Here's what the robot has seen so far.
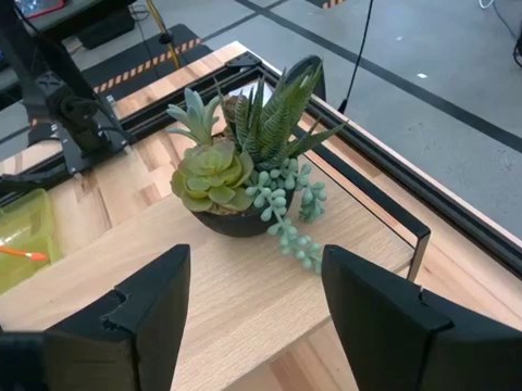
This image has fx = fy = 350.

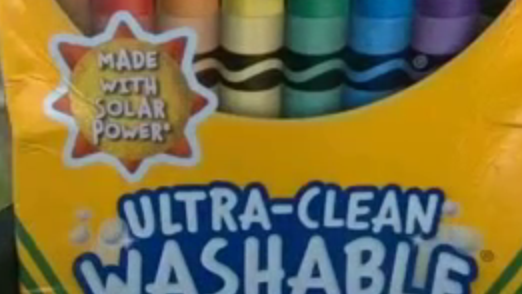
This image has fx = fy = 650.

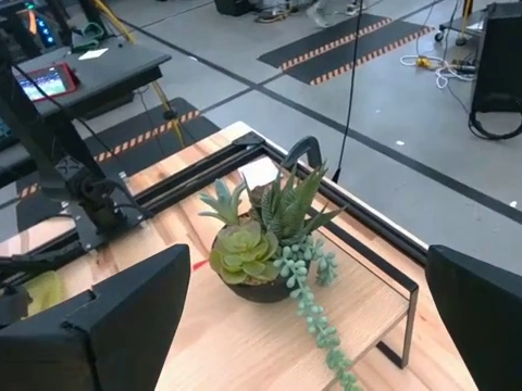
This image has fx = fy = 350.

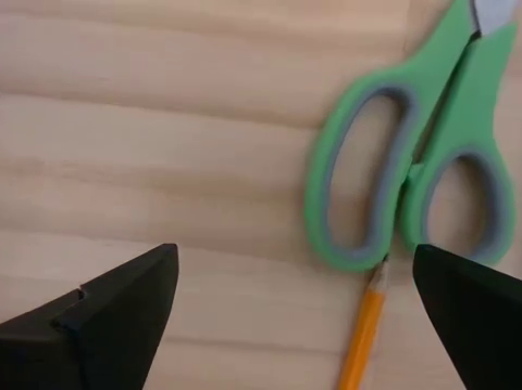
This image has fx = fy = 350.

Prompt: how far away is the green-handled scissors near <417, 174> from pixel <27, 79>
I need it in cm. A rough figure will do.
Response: 15cm

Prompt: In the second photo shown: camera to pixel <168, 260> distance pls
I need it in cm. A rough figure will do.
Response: 8cm

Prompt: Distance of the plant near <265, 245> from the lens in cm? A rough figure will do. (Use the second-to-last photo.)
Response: 33cm

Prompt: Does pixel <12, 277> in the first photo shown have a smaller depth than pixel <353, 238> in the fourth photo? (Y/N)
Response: N

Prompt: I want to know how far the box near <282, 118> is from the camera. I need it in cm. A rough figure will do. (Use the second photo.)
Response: 7cm

